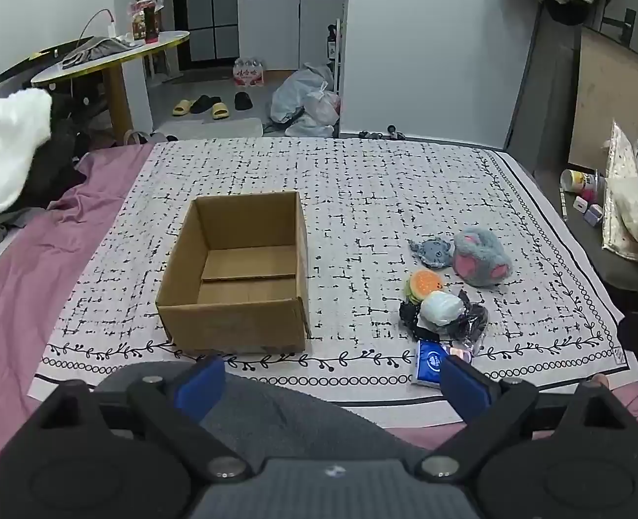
### What is the distance between the camera and the small grey-blue plush @ x=432, y=252, in centimetres? Tell me briefly.
It's roughly 55.8 centimeters from the lens.

### Of the two, the round table @ x=109, y=62 and the orange round toy @ x=425, y=285, which is closest to the camera? Tell me briefly.
That would be the orange round toy.

### How far back from the lens is the patterned cloth @ x=363, y=180, in centimetres? Tell me briefly.
Looks like 73.0 centimeters.

